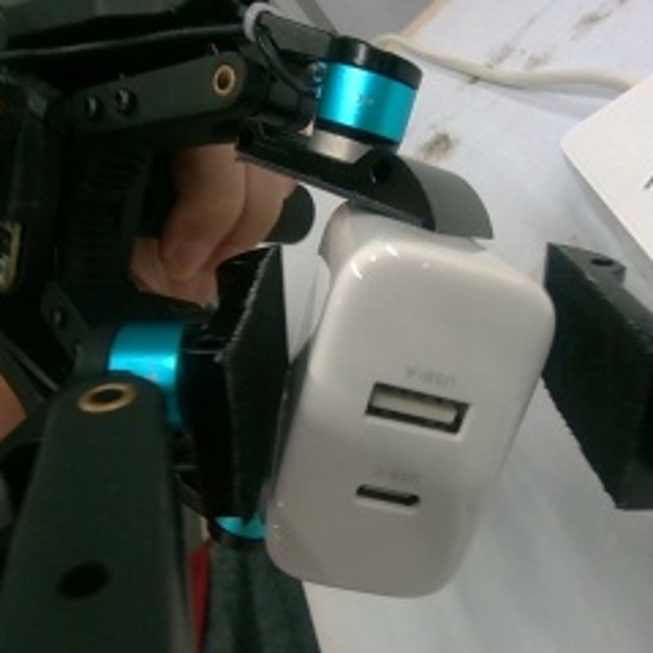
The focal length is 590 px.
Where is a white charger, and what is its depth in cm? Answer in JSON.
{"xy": [420, 360], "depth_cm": 8.8}
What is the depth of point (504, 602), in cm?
17.5
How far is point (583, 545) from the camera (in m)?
0.17
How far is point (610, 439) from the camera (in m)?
0.09
